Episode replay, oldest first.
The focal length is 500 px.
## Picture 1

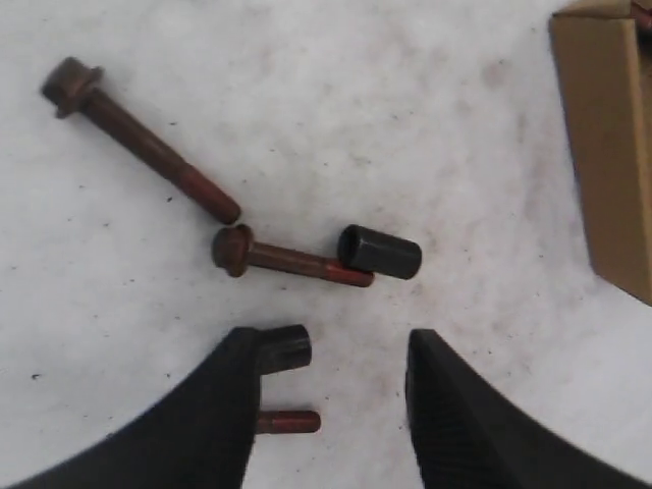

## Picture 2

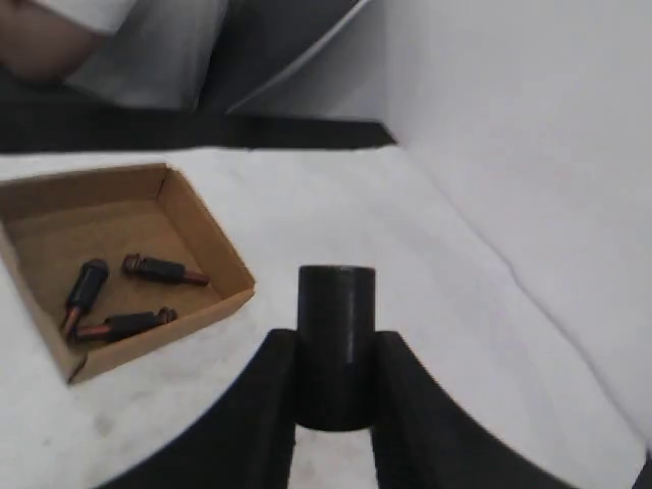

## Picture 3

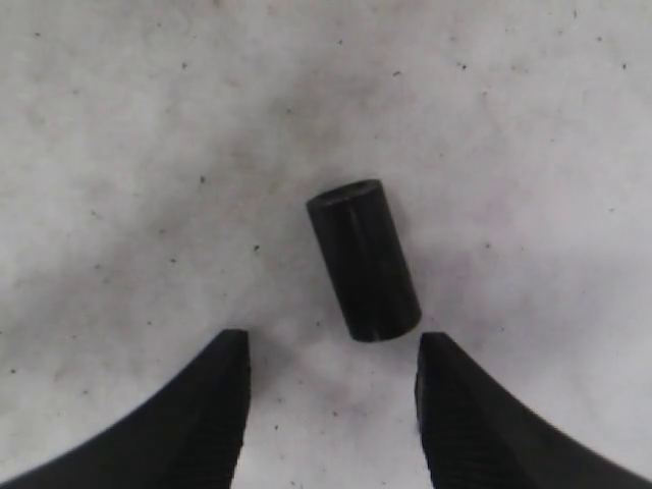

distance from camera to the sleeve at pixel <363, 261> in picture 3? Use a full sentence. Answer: The picture puts the sleeve at pixel <363, 261> in picture 3 at a depth of 109 mm.
